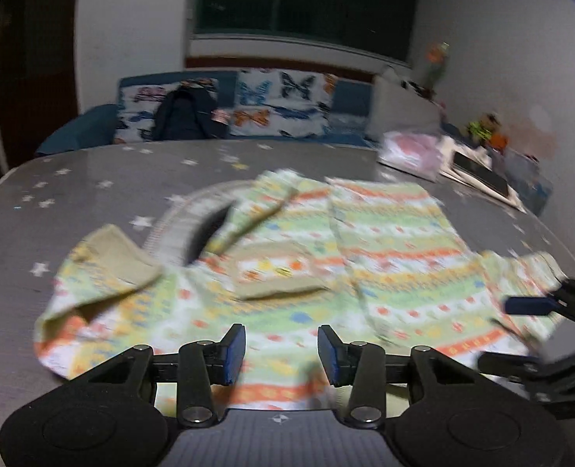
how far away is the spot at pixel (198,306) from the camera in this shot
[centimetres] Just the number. 20.5
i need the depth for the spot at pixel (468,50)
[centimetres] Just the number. 158.8
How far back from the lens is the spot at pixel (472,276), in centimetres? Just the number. 25.9
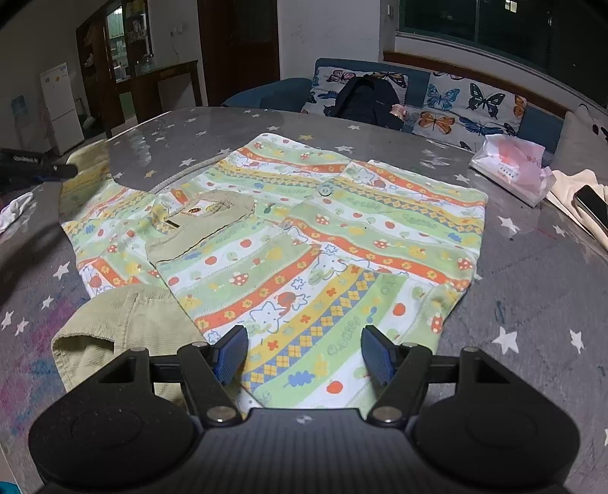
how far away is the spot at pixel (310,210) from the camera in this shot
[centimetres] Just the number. 26.4
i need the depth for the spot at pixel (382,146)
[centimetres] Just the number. 39.1
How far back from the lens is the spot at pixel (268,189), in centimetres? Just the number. 30.2
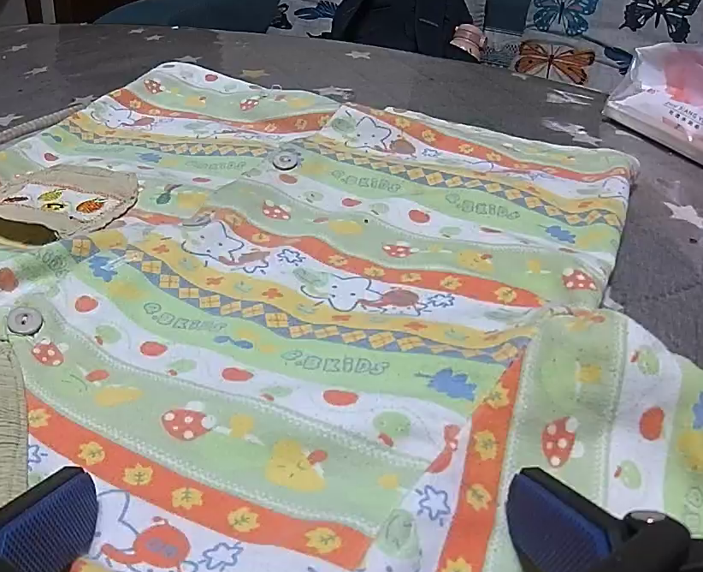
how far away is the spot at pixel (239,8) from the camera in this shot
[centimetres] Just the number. 160.7
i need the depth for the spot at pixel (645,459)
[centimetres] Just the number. 15.2
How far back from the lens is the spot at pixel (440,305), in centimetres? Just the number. 21.6
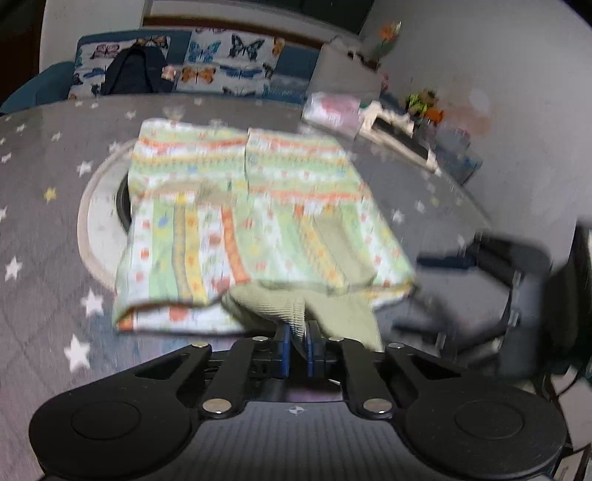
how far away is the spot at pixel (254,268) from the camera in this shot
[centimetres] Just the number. 22.2
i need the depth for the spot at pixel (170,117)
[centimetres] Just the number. 37.7
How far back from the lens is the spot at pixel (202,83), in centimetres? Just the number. 130.9
